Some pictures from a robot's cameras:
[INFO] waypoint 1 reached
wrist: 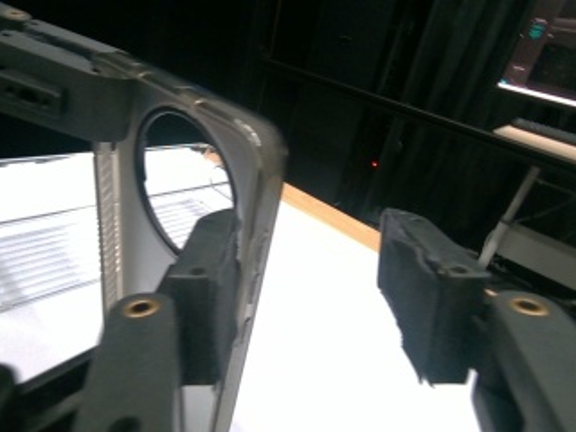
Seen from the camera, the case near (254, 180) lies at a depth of 0.4 feet.
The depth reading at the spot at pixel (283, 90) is 5.2 feet.
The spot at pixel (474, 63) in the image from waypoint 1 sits 6.1 feet from the camera.
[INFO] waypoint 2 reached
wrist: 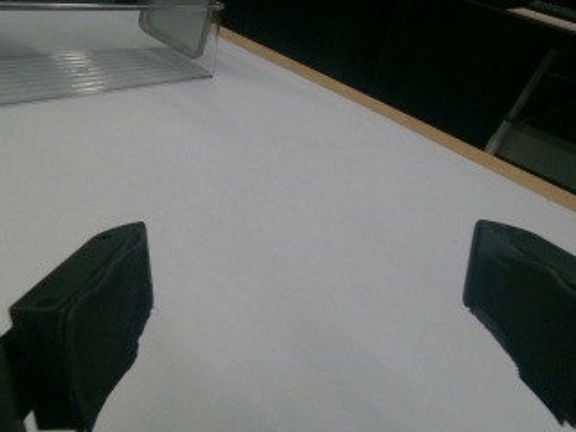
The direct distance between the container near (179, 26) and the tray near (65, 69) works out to 0.4 feet.
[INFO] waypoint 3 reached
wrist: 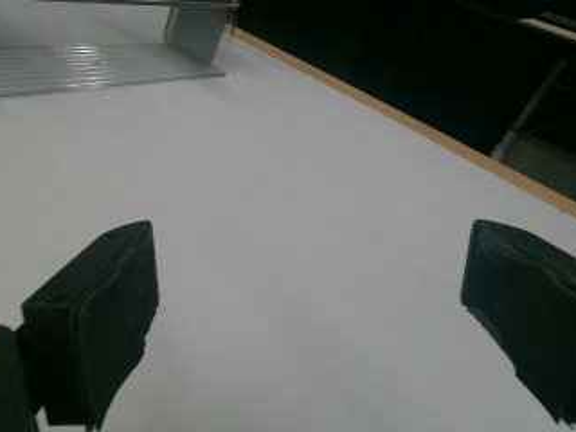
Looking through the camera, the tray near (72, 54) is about 1.0 feet away.
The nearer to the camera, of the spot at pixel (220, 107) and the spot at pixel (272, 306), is the spot at pixel (272, 306).
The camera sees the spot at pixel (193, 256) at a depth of 0.7 feet.
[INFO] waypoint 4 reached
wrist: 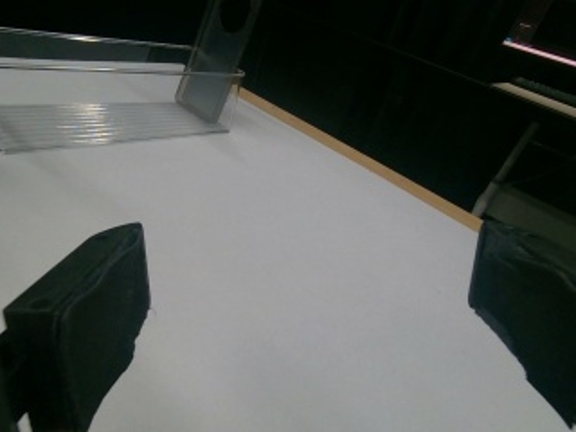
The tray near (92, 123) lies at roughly 1.2 feet from the camera.
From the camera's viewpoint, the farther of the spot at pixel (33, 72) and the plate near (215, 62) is the plate near (215, 62).
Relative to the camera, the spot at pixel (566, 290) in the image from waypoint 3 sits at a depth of 0.2 feet.
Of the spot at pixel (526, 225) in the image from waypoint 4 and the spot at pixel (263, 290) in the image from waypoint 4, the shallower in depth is the spot at pixel (263, 290) in the image from waypoint 4.
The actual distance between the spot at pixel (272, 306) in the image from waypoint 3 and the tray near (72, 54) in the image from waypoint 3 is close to 0.9 feet.
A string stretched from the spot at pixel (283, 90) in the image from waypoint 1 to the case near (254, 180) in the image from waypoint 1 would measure 5.1 feet.
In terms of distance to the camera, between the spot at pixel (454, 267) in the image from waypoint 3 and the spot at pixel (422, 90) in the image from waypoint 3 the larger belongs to the spot at pixel (422, 90) in the image from waypoint 3.
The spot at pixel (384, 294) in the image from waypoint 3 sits 0.7 feet from the camera.
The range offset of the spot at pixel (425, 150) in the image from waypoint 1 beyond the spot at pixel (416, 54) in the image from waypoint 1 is 2.2 feet.
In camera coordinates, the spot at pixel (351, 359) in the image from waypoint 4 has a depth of 0.8 feet.
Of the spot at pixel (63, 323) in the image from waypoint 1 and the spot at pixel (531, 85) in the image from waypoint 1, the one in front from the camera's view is the spot at pixel (63, 323) in the image from waypoint 1.
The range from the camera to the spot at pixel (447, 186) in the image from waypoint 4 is 6.0 feet.
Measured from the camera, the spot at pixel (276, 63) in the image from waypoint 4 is 5.4 feet away.
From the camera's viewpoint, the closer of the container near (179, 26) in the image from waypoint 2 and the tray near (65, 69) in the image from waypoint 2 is the tray.
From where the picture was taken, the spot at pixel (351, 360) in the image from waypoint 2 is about 0.6 feet away.
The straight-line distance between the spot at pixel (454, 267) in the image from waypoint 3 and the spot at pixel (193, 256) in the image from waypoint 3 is 0.6 feet.
